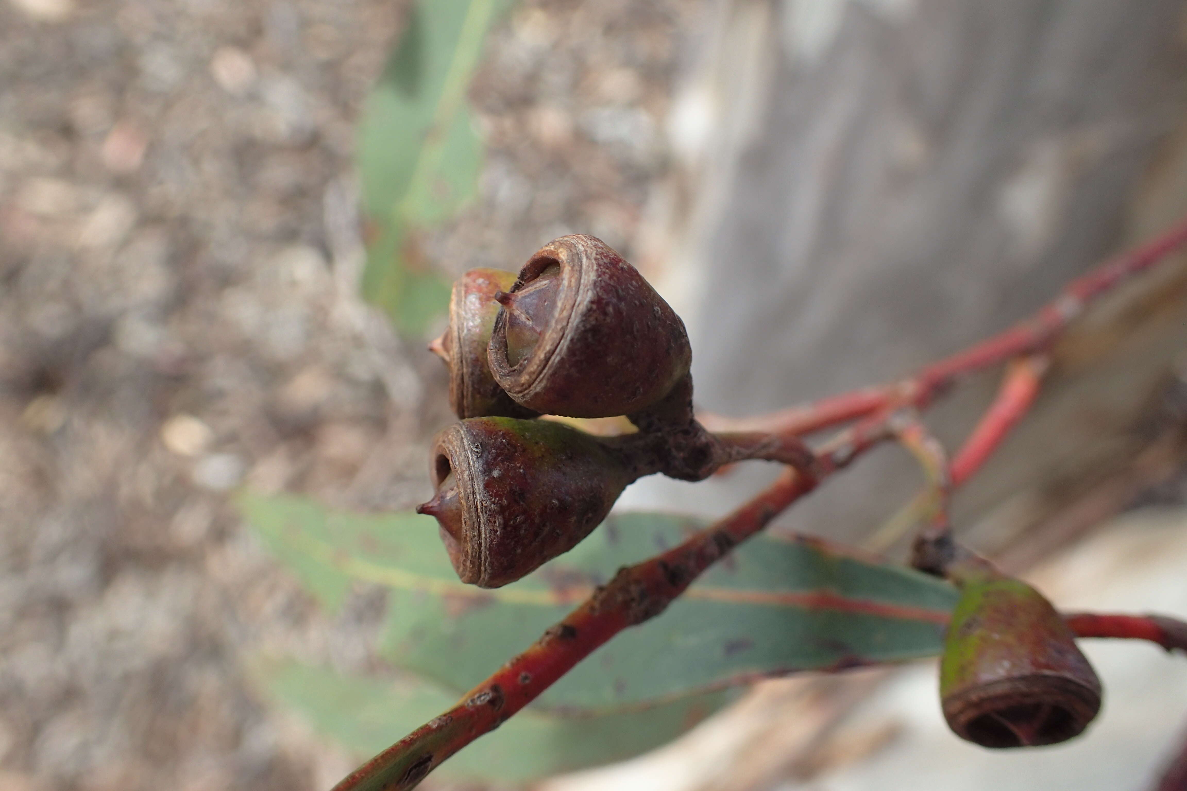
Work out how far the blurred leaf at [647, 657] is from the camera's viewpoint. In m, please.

roughly 0.113 m

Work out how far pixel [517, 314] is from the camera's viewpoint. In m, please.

roughly 0.073 m

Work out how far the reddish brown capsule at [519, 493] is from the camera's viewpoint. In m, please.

roughly 0.074 m

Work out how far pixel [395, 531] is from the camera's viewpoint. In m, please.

roughly 0.135 m

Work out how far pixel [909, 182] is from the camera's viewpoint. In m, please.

roughly 0.167 m

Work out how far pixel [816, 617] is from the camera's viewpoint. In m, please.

roughly 0.109 m

